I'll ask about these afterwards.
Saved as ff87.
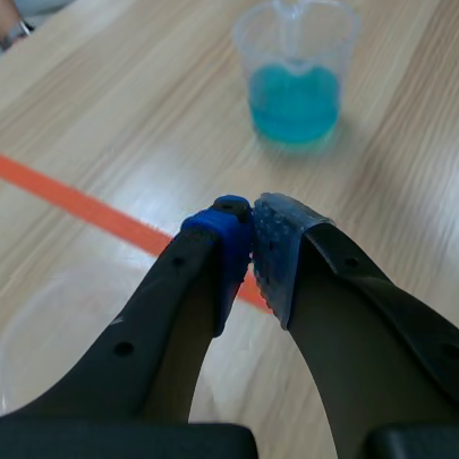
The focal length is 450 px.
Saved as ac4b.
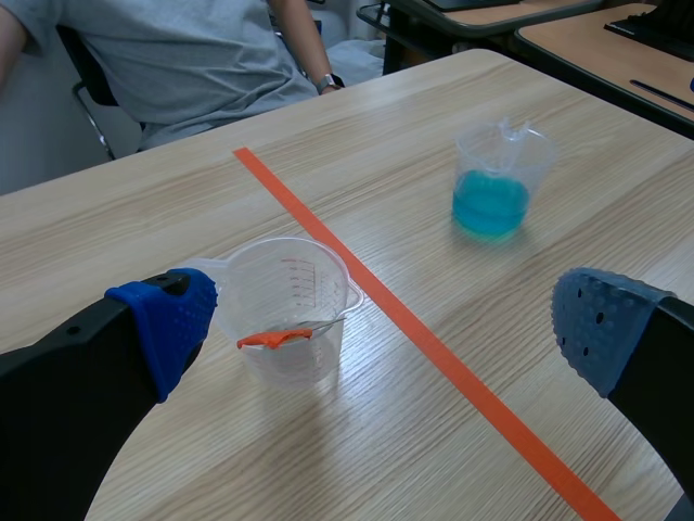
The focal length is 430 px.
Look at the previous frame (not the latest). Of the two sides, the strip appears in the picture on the left.
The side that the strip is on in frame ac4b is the right.
